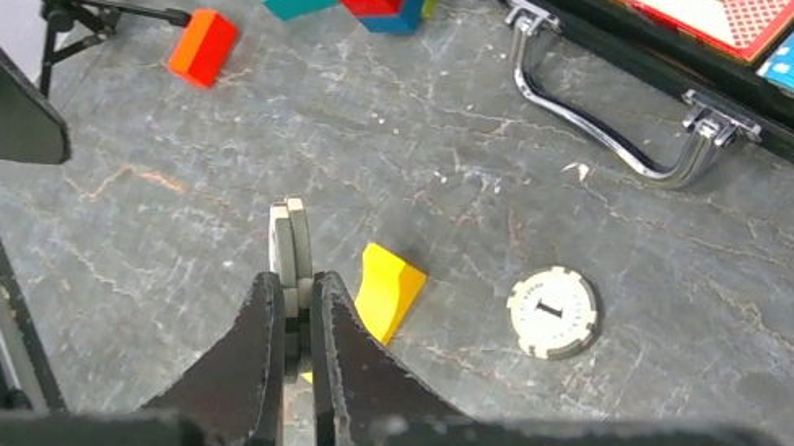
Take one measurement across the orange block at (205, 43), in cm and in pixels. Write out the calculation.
Physical size ≈ 5.4 cm
Opposite edges: (187, 80), (220, 14)
Apparent size = √((220 − 187)² + (80 − 14)²) = 74 px
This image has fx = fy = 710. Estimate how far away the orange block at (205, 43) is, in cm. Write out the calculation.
Distance = focal length × physical size ÷ apparent size = 710 × 5.4 ÷ 74 = 51.8 cm
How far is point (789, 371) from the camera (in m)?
0.256
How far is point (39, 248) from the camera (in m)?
0.587
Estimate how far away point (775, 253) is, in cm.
27.3
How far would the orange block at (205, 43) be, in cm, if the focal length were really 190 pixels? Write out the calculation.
Distance = focal length × physical size ÷ apparent size = 190 × 5.4 ÷ 74 = 13.9 cm
